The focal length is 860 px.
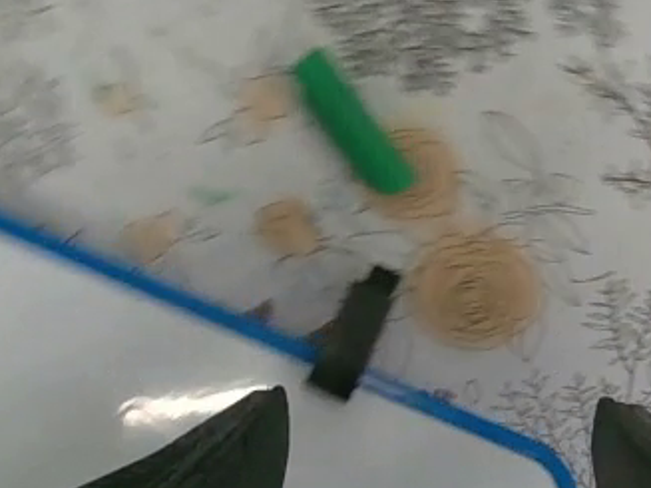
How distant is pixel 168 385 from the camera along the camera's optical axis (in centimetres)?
24.5

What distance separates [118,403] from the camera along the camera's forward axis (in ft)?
0.812

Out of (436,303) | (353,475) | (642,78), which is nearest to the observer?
(642,78)

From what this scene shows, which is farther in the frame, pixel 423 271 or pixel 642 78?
pixel 423 271

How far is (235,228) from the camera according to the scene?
0.258 metres

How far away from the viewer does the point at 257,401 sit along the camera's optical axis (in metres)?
0.142

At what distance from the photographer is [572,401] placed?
26.1 centimetres

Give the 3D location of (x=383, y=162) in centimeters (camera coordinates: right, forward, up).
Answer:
(1.6, 22.9, 2.1)

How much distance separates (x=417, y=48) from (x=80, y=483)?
0.501ft

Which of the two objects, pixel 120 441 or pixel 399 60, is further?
pixel 120 441

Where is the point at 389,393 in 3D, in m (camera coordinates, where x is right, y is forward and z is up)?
(0.019, 0.241, -0.043)

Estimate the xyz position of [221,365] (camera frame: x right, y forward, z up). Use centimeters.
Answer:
(-2.8, 24.2, -3.4)

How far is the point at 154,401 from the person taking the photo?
0.246 metres

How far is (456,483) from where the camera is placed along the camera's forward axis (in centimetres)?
23.3

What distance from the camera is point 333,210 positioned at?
0.248 meters

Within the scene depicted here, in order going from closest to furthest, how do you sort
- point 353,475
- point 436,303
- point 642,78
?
point 642,78, point 353,475, point 436,303

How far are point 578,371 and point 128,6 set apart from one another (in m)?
0.164

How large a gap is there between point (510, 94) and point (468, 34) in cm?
1.9

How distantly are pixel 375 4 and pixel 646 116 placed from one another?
0.075 meters

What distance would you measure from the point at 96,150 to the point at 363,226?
7.8cm

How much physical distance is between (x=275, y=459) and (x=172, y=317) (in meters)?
0.102

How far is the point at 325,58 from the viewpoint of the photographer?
0.224 metres

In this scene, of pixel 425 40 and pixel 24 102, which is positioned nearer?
pixel 425 40
